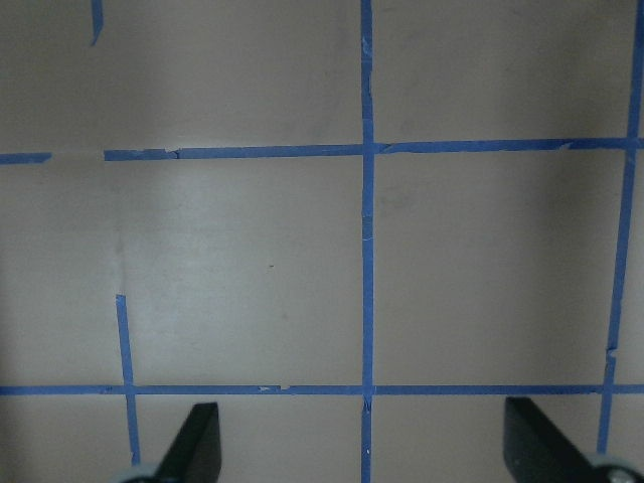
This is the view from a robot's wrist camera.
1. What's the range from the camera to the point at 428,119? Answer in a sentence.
The camera sees the point at 428,119 at a depth of 42.3 centimeters.
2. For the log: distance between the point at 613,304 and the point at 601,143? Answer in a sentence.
Measured in 3D, the distance from the point at 613,304 to the point at 601,143 is 15.5 centimeters.
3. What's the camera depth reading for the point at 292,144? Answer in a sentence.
From the lens, the point at 292,144 is about 43.2 centimeters away.
